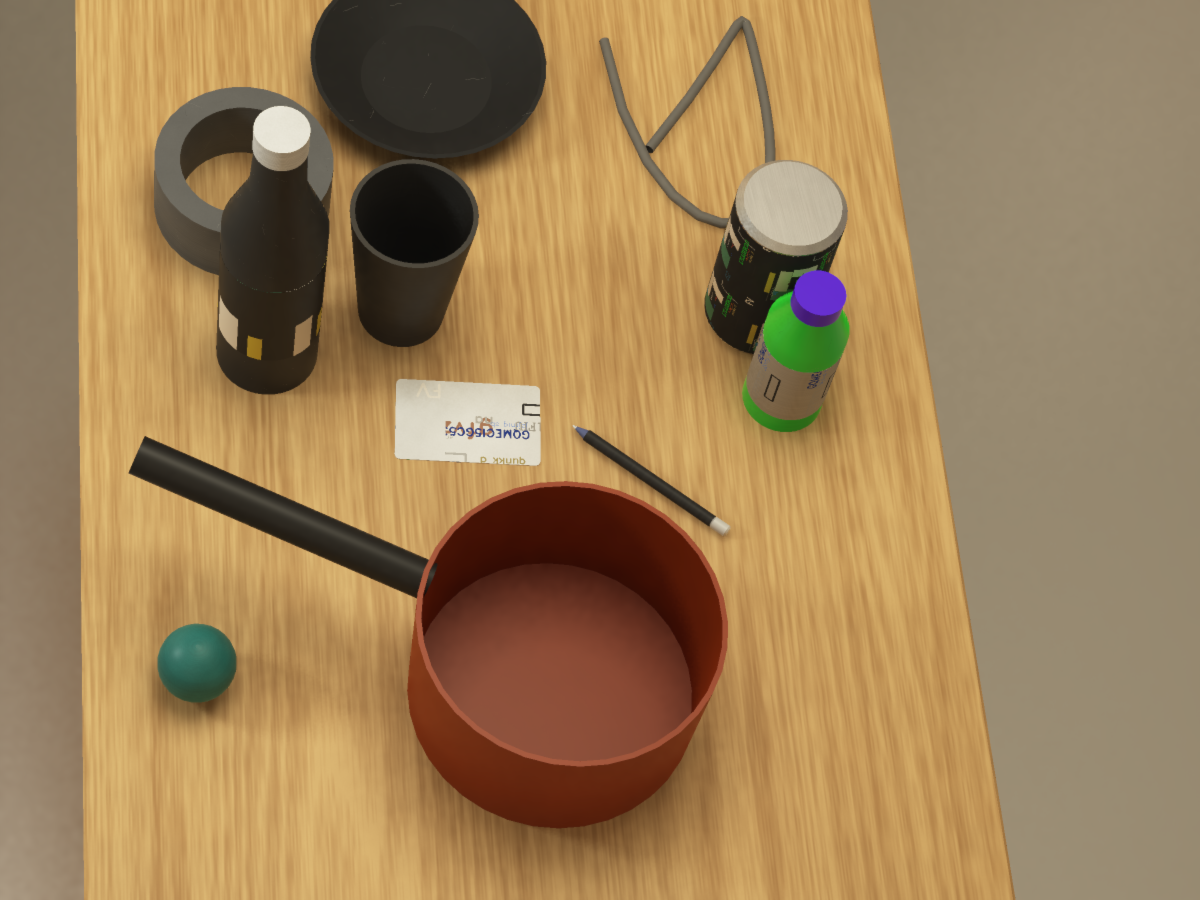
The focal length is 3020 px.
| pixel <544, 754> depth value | 1.69 m |
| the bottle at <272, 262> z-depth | 1.66 m |
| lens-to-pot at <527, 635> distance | 1.72 m |
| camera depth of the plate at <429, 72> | 1.90 m |
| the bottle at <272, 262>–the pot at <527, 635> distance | 0.26 m |
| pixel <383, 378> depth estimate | 1.80 m |
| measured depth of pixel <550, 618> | 1.73 m |
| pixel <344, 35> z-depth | 1.90 m |
